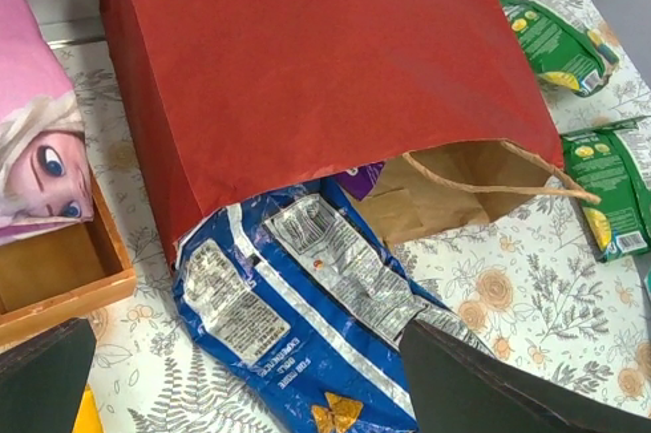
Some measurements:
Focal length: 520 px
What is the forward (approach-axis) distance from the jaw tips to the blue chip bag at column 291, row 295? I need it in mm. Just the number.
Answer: 165
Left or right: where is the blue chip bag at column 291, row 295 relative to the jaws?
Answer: right
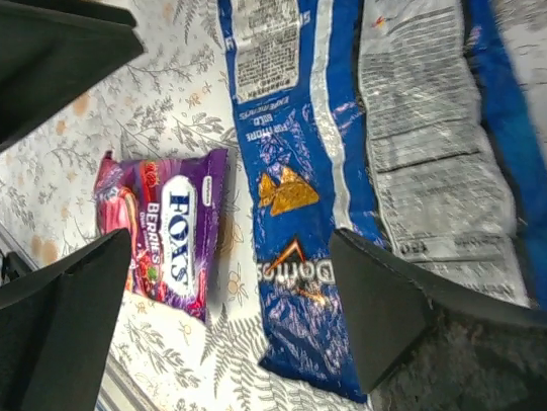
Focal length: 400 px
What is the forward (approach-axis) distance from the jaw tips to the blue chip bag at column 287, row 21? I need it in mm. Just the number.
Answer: 163
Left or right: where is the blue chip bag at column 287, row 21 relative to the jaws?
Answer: right
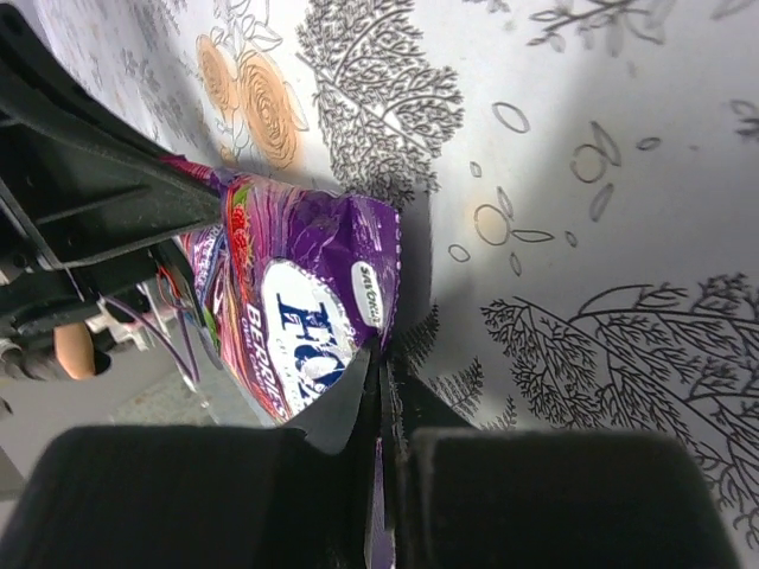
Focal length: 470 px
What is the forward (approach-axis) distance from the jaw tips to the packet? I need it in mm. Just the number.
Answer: 15
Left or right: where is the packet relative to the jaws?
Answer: left
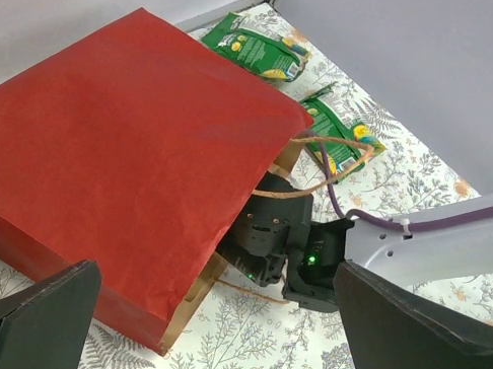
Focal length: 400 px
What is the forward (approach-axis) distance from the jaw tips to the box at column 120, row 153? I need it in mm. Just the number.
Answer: 174
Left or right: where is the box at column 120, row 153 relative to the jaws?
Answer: left
